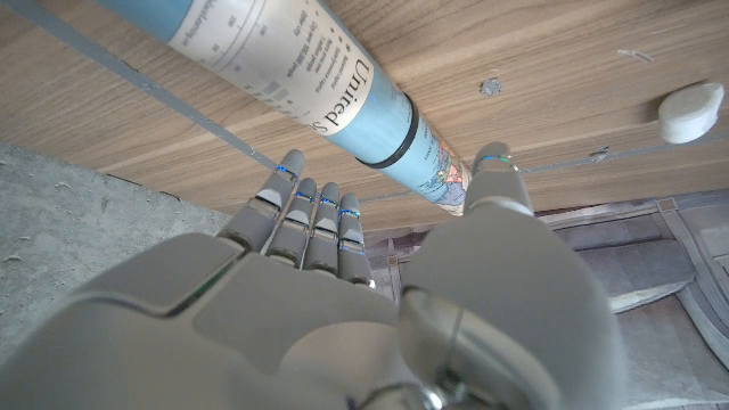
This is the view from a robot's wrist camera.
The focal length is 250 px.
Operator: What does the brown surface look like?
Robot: It looks like light brown wood with a visible grain.
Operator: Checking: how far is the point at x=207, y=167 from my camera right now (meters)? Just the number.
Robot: 0.351
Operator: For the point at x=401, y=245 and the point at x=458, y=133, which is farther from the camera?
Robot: point at x=401, y=245
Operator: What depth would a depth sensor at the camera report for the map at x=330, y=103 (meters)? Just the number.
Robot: 0.150
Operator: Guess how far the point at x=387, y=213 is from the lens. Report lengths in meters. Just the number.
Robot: 0.584
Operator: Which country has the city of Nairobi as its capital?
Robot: Kenya
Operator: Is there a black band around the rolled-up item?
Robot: Yes, a black band is wrapped around it.
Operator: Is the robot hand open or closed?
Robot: It is open.
